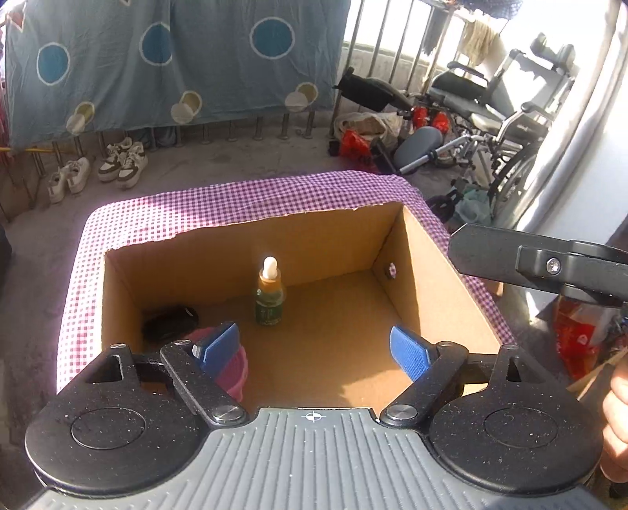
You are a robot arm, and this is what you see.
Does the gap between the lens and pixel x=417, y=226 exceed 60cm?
no
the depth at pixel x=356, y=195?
Its depth is about 46.5cm.
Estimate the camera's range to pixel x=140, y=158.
109.8cm, roughly.
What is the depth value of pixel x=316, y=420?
Looks like 6.0cm.
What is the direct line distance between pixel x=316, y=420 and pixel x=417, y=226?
Just about 25.3cm.
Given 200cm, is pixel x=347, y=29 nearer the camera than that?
yes
